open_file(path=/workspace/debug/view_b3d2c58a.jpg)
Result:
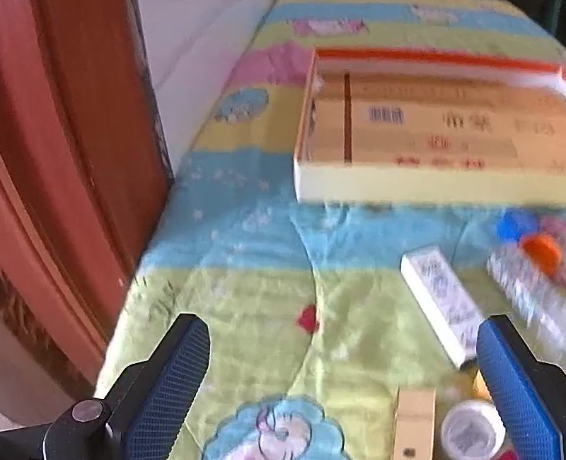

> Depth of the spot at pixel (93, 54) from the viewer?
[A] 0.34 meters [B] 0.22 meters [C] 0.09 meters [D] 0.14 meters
B
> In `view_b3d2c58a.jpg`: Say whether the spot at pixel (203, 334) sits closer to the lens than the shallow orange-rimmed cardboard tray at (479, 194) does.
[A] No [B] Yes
B
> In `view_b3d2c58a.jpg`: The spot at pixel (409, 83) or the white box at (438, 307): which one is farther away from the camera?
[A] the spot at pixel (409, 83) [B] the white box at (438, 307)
A
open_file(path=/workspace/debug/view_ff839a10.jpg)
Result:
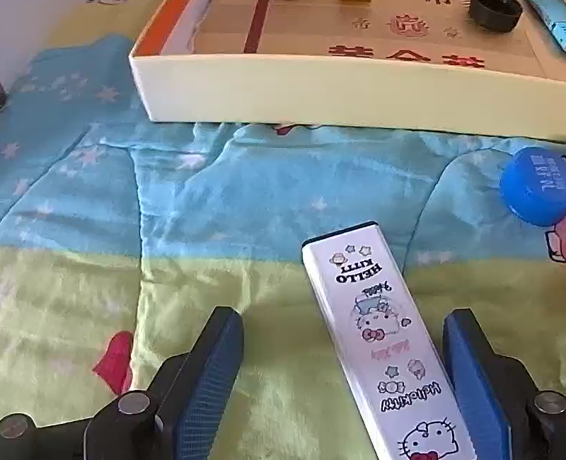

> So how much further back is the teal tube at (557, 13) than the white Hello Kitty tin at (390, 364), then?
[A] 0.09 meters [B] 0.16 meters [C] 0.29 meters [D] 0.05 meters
A
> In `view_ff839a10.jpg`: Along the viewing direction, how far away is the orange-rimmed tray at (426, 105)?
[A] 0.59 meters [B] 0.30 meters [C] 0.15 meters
C
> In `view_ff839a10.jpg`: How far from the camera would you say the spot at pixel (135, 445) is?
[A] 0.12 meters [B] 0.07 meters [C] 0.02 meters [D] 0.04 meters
B
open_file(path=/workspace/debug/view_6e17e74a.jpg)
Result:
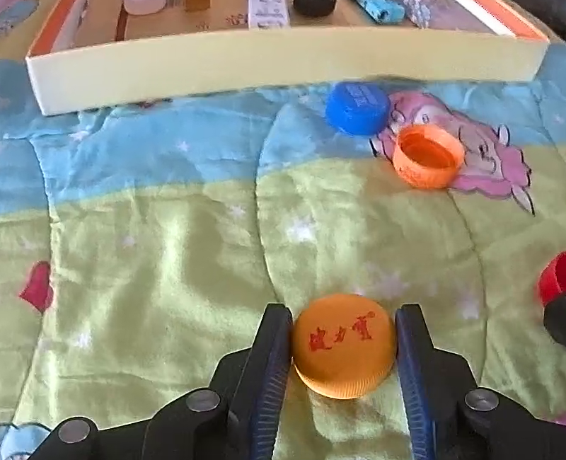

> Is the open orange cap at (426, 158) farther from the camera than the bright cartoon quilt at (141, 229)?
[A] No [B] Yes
B
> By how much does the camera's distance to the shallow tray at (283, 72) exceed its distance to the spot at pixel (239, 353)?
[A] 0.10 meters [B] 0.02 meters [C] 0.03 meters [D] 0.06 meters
A
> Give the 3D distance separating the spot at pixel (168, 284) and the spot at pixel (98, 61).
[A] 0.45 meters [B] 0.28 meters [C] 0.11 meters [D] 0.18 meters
C
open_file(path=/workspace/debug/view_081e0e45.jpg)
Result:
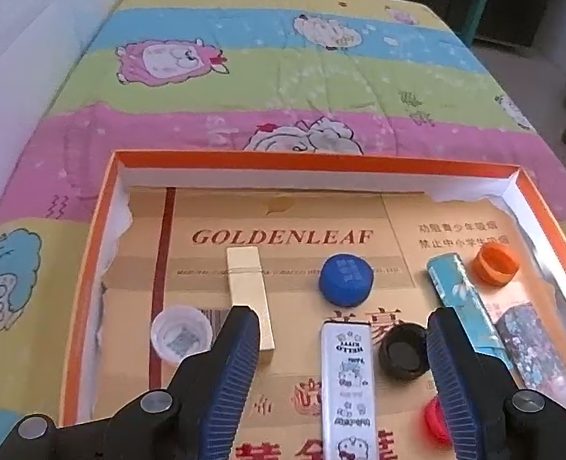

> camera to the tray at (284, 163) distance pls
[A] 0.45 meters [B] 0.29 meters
B
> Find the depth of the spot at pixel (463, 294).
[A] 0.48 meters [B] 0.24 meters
B
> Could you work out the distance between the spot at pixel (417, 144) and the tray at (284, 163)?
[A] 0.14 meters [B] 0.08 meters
A
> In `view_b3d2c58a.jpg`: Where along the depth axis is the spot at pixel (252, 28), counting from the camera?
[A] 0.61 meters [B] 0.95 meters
A
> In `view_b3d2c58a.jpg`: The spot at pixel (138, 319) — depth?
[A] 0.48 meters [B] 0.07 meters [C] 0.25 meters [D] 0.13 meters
C
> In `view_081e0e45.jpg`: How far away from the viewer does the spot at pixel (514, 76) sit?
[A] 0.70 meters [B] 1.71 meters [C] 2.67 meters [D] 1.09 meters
B
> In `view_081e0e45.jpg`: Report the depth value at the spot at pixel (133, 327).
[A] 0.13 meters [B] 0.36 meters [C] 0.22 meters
C
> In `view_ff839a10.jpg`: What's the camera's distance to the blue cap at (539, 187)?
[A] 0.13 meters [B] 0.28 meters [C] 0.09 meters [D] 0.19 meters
A
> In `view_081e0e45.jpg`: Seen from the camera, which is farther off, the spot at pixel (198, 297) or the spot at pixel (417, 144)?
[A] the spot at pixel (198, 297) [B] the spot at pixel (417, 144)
B
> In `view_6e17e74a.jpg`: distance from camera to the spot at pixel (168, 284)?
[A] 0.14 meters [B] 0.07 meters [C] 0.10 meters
A
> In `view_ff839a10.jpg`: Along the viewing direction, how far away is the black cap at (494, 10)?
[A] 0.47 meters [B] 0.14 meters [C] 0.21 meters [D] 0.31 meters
C
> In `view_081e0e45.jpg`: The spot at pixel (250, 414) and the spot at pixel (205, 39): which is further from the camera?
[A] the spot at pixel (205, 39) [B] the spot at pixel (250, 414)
A
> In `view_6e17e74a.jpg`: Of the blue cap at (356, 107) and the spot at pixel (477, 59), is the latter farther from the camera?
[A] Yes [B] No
A
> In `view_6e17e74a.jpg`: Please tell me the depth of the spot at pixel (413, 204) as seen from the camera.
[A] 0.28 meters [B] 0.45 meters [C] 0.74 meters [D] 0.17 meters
D
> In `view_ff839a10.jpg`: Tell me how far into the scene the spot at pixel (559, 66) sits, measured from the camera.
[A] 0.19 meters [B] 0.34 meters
A
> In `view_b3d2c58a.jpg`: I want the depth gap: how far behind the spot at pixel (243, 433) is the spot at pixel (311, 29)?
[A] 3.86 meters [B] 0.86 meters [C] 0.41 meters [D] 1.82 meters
C
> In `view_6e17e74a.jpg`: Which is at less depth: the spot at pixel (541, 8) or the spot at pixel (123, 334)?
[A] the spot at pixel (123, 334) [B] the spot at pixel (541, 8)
A
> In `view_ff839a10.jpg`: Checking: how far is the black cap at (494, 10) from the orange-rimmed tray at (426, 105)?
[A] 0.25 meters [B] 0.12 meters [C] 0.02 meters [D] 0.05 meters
B
